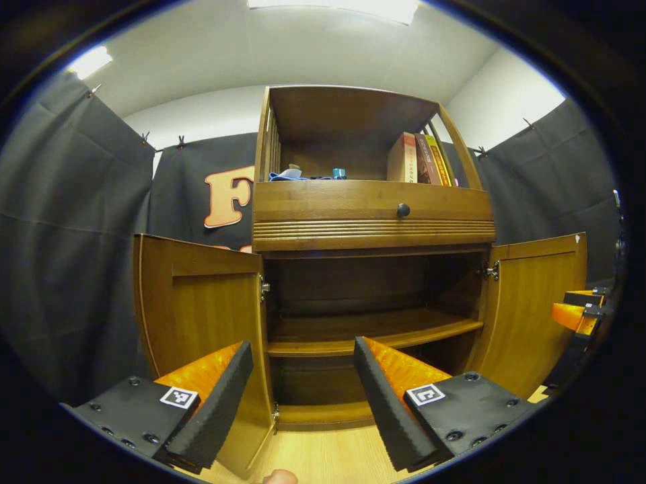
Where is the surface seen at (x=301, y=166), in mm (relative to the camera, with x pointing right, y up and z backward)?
(-84, 356, -836)

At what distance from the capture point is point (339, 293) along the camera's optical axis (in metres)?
0.75

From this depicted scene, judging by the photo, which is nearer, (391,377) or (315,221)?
(391,377)

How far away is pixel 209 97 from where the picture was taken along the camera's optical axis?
1.79 m

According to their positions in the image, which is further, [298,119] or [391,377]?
[298,119]

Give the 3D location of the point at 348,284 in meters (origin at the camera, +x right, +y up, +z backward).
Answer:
(0.092, -0.173, -0.753)

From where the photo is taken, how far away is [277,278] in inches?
27.79

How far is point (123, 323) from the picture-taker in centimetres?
49.6

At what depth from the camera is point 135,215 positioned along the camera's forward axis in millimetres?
702

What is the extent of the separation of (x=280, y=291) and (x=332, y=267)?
210mm

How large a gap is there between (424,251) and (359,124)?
655 millimetres

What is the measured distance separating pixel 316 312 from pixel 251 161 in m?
0.85

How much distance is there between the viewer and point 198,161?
3.144 ft

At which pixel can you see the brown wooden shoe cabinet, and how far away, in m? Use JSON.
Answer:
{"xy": [370, 219], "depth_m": 0.396}

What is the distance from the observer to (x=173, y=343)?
0.416 ft

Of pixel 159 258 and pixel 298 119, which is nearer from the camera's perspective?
pixel 159 258

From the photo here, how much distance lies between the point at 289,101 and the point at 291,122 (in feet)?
0.40

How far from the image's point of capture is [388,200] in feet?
1.33

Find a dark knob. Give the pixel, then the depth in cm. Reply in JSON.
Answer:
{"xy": [402, 210], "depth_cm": 38.8}
